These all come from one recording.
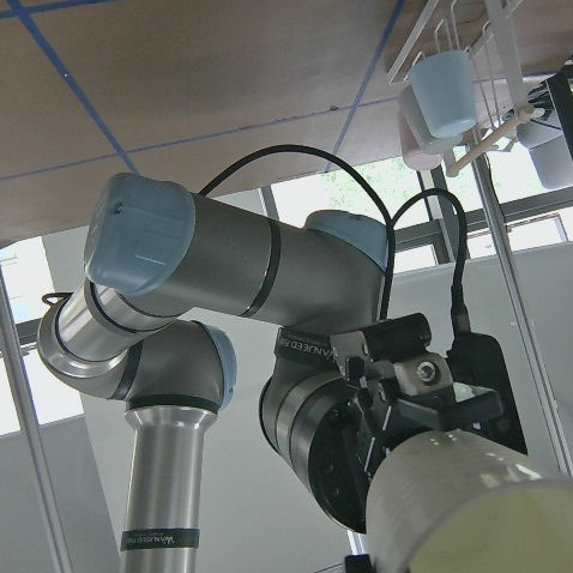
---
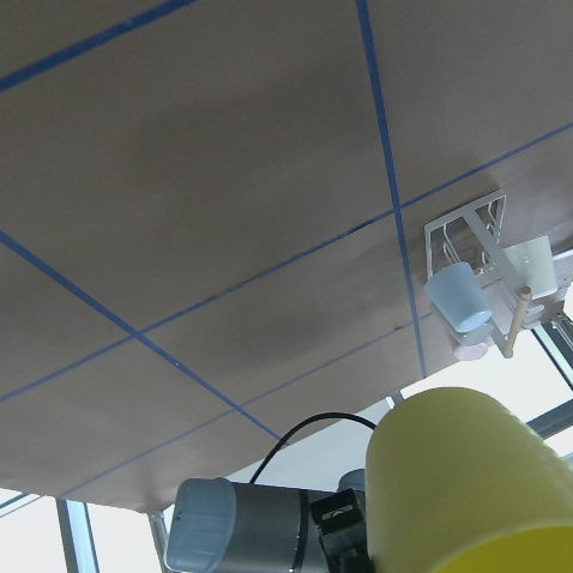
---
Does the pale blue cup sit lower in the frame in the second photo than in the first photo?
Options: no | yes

yes

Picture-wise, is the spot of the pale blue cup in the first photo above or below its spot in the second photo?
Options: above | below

above

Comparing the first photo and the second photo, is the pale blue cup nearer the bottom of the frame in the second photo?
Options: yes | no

yes

